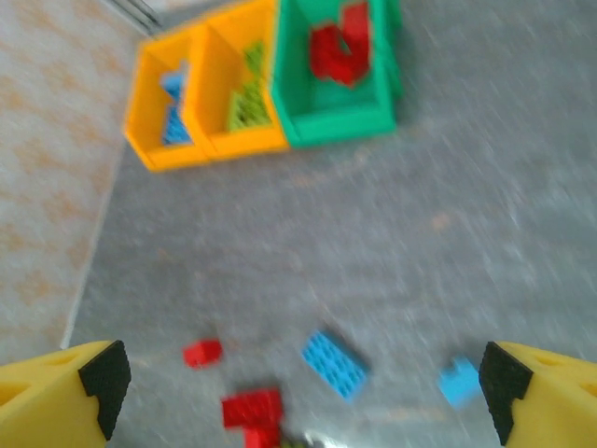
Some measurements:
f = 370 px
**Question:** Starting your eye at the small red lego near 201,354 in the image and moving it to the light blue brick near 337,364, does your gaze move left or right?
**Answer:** right

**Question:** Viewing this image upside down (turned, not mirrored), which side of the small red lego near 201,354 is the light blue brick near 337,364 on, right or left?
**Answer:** left

